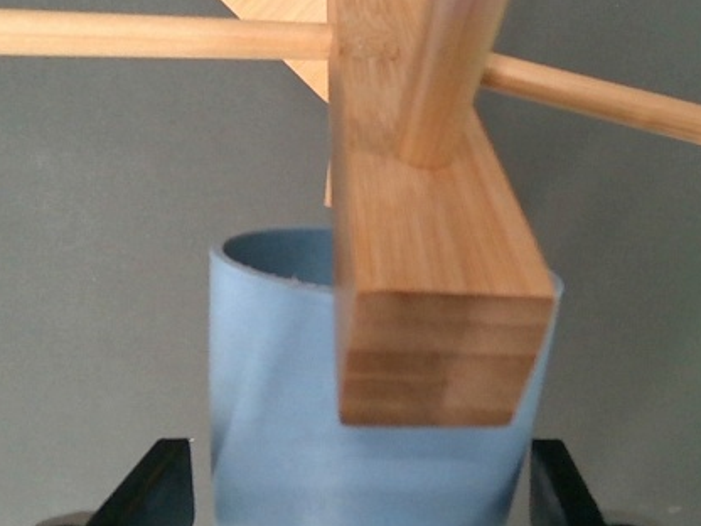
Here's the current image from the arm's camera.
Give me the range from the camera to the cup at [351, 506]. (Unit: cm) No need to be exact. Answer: 12 centimeters
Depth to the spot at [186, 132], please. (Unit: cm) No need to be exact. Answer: 43 centimeters
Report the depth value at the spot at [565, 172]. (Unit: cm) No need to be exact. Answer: 46 centimeters
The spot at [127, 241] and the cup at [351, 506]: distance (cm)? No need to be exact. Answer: 40 centimeters
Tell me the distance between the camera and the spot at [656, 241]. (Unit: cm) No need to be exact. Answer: 49 centimeters
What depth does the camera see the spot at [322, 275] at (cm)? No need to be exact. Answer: 19 centimeters
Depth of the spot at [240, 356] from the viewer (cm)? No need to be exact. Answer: 13 centimeters
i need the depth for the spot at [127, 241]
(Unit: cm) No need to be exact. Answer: 48 centimeters
